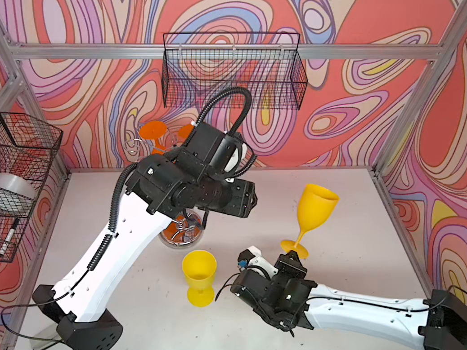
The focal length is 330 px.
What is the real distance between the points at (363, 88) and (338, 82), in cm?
8.6
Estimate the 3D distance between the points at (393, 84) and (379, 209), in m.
0.407
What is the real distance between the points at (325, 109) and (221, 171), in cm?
74.1
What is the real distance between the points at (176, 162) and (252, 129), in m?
0.726
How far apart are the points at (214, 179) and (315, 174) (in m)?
0.818
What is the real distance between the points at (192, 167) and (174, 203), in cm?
6.9
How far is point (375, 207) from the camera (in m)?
1.137
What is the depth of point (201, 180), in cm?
49.5
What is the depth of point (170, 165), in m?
0.463
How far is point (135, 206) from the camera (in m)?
0.434
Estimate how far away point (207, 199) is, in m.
0.524
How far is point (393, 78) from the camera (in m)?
1.016
